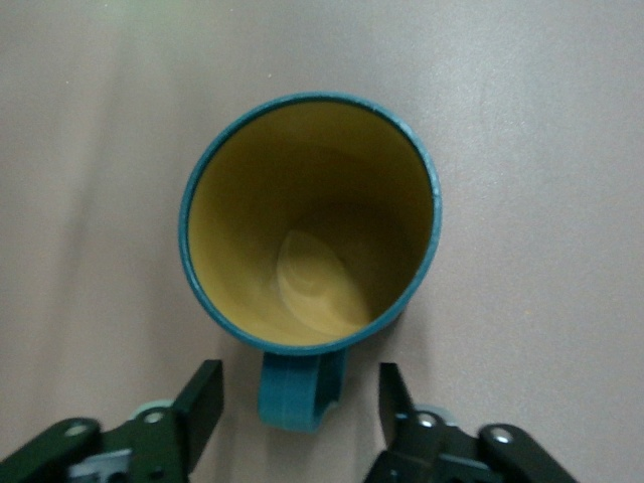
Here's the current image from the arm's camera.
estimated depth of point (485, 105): 8.6 in
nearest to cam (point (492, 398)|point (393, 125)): point (393, 125)
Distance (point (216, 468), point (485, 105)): 9.5 in
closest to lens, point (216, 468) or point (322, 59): point (216, 468)
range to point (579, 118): 8.2 in
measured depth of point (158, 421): 4.4 in
